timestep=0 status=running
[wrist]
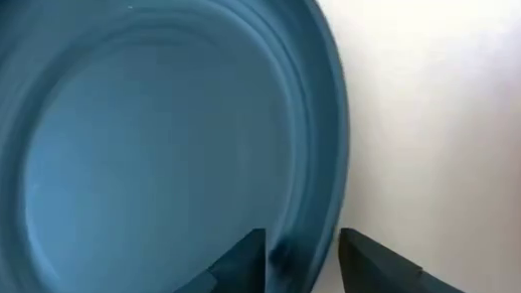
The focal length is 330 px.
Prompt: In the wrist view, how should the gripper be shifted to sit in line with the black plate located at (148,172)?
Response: 0.065 metres to the left and 0.011 metres up.

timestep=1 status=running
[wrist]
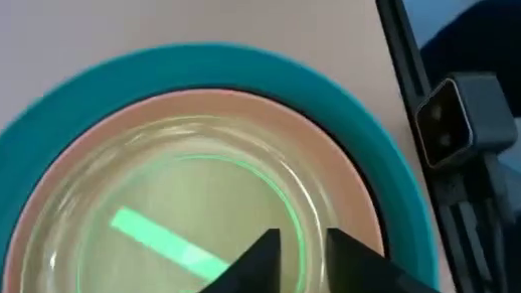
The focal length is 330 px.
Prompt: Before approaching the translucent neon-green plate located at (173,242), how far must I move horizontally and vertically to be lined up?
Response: 0.067 metres to the left and 0.041 metres down.

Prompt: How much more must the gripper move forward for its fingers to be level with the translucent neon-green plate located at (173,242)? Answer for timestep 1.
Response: 0.070 metres.

